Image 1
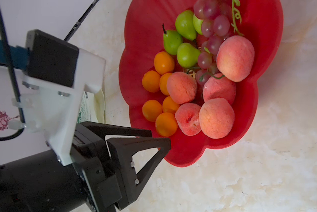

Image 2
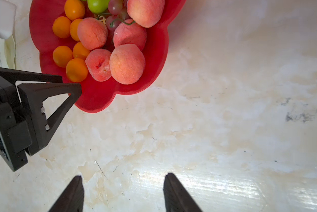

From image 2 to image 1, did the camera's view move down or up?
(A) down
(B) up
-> B
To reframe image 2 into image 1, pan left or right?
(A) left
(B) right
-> A
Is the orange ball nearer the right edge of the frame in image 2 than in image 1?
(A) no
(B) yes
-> A
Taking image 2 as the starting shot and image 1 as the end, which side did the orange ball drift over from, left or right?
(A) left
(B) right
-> A
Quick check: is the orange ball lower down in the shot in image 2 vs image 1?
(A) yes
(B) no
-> B
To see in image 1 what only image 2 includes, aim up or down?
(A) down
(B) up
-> A
